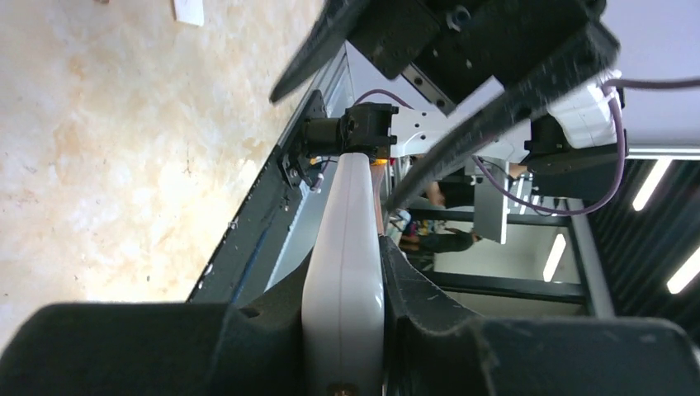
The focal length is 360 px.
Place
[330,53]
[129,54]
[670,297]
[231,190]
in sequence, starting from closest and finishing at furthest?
[330,53]
[129,54]
[231,190]
[670,297]

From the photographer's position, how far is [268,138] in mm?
484

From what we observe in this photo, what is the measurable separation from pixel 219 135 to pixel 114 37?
0.450 ft

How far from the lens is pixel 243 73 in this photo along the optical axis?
415 millimetres

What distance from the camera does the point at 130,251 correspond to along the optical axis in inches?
10.85

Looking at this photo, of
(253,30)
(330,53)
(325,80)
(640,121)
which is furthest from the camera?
(640,121)

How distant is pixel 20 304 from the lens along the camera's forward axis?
0.205 metres

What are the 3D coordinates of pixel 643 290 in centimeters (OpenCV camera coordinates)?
(284.0, 91.6, 348.0)

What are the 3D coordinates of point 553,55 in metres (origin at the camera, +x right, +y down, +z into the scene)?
(0.091, -0.065, 0.162)

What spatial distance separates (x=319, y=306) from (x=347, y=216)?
3.7 centimetres

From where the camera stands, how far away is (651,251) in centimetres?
342.9

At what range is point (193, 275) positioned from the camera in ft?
1.139

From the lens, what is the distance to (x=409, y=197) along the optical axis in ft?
0.605

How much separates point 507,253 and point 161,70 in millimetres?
5241

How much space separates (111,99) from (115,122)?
0.64 inches

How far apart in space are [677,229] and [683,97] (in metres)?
3.359

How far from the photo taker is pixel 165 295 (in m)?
0.313

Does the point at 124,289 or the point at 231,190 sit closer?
the point at 124,289

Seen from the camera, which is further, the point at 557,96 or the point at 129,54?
the point at 129,54

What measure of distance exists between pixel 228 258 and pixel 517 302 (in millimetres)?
4609

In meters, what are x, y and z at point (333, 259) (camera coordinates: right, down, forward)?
(-0.005, 0.013, 0.078)

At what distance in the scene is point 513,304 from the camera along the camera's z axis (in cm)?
431.8

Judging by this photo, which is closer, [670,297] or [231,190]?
[231,190]
